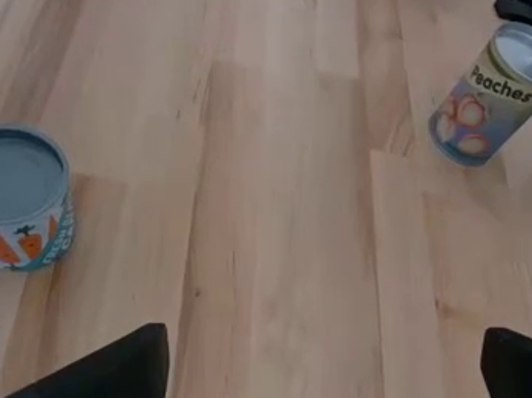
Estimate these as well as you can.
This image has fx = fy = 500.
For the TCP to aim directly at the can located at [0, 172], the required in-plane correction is 167 mm left and 14 mm up.
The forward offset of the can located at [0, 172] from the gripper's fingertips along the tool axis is 169 mm.
